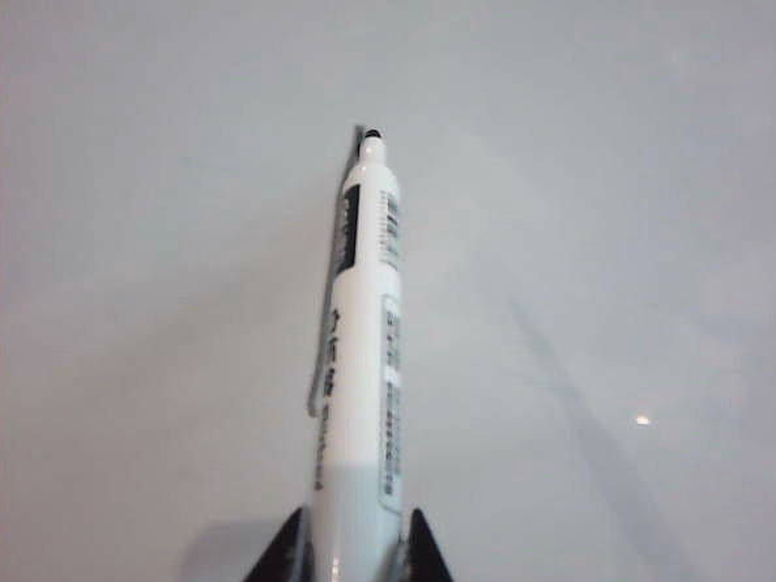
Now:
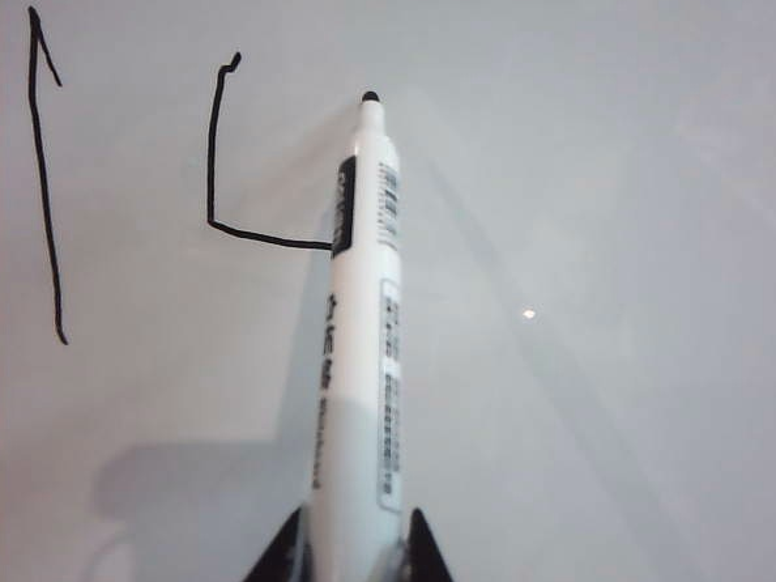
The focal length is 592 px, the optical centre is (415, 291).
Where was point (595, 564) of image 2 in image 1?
out of view
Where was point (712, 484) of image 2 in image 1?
out of view
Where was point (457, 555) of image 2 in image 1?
out of view
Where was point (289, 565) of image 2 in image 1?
on the gripper
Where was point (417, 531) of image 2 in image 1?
on the gripper
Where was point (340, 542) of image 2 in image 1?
moved
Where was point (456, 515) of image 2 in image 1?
out of view
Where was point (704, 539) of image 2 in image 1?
out of view
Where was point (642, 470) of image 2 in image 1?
out of view
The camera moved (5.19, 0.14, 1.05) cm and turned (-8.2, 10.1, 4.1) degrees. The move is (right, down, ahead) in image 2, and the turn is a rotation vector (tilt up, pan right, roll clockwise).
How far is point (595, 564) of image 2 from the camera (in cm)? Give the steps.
Match in image 1: out of view, so can't triangulate
Estimated depth ~ 24.7 cm
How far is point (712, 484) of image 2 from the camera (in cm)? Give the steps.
Match in image 1: out of view, so can't triangulate
Estimated depth ~ 22.3 cm
